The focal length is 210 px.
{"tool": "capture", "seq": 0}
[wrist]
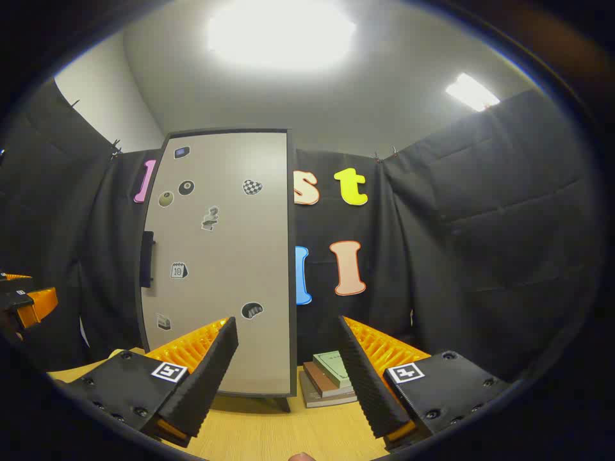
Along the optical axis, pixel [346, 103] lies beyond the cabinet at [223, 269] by 142.3 cm.
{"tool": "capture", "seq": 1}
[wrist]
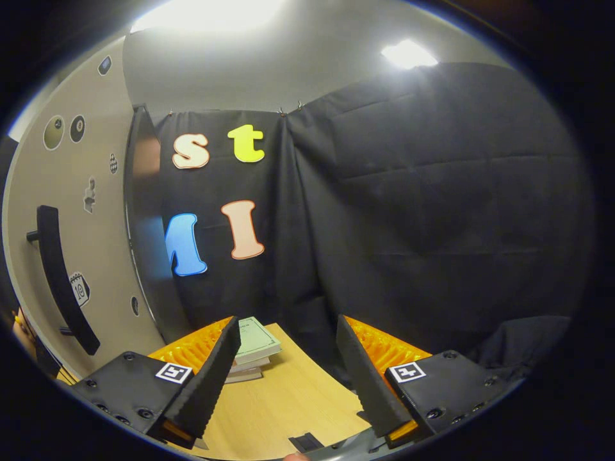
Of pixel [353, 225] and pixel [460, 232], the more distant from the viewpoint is pixel [353, 225].
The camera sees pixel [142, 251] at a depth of 33.3 cm.
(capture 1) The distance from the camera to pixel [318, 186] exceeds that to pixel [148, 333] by 64.2 cm.
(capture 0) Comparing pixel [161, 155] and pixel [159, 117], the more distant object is pixel [159, 117].
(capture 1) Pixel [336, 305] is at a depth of 85.4 cm.
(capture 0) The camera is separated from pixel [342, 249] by 107.0 cm.
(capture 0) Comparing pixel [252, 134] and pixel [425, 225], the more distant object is pixel [425, 225].
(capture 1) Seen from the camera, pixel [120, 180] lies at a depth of 26.7 cm.
